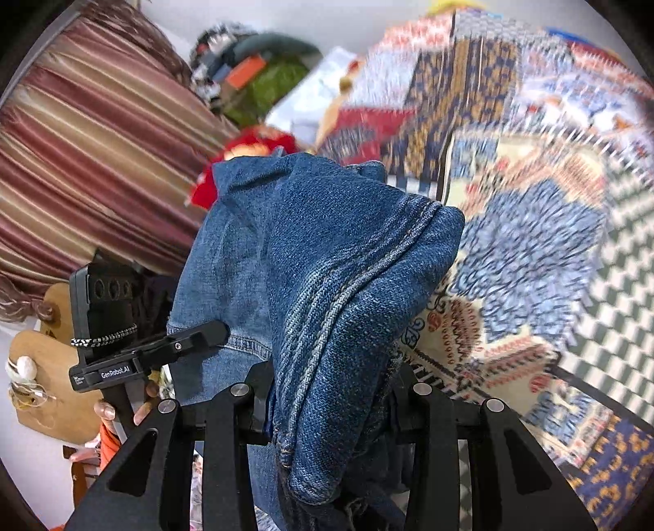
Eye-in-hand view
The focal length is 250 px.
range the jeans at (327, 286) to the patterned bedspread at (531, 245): 17.1 centimeters
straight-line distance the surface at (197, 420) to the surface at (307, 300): 5.7 centimeters
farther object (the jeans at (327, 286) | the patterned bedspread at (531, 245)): the patterned bedspread
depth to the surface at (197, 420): 6.5 centimeters
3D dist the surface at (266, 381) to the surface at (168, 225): 164.5 centimeters
